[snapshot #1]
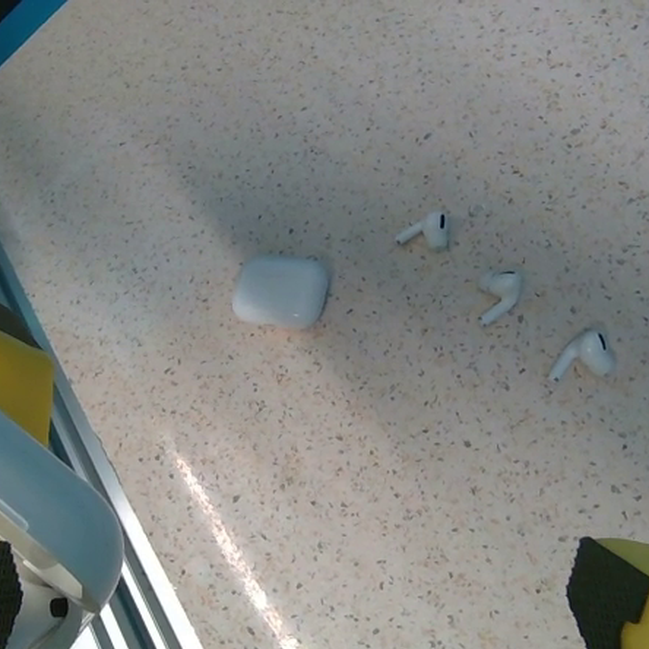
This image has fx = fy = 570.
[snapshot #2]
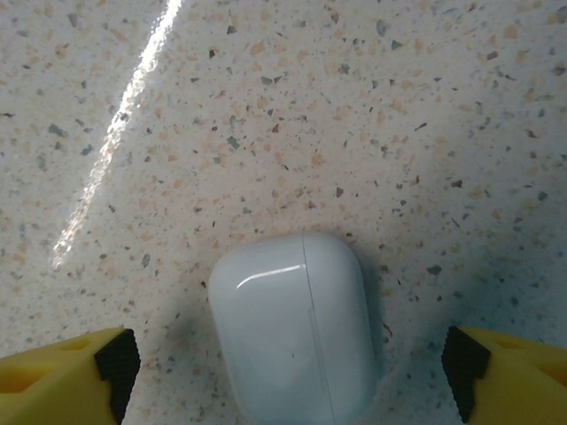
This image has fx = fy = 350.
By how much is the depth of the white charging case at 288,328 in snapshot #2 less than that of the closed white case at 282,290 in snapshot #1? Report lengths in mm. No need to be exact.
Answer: 255mm
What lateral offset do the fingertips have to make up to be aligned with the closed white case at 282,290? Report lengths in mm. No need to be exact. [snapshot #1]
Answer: Left 4mm
